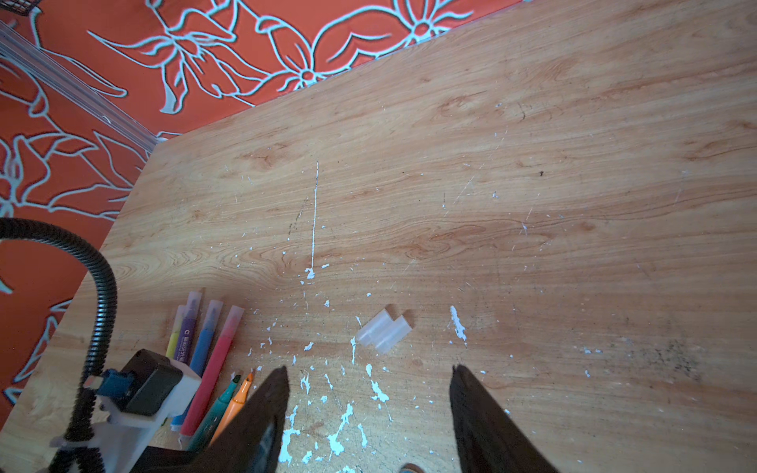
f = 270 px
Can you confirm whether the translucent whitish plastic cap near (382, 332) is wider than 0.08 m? Nope.
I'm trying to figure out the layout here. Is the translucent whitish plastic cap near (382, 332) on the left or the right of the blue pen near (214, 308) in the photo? Right.
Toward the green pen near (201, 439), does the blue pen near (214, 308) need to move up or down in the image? Down.
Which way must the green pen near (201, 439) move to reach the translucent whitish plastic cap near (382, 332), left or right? Right.
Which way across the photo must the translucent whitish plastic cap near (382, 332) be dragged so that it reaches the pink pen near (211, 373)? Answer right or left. Left.
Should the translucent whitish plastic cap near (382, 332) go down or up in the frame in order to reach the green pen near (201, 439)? Down.
